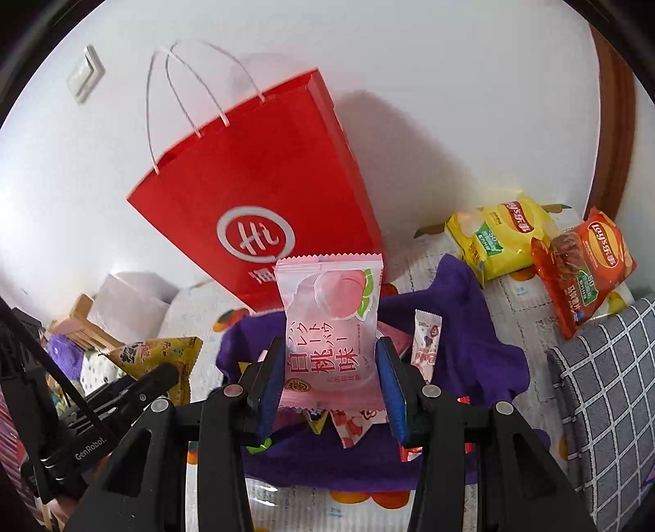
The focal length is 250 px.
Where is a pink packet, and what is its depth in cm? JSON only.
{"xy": [330, 294], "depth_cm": 11.3}
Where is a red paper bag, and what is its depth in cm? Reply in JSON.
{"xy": [267, 187], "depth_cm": 20.3}
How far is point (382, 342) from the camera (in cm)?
10.7
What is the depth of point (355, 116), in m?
0.264
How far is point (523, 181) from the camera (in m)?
0.301
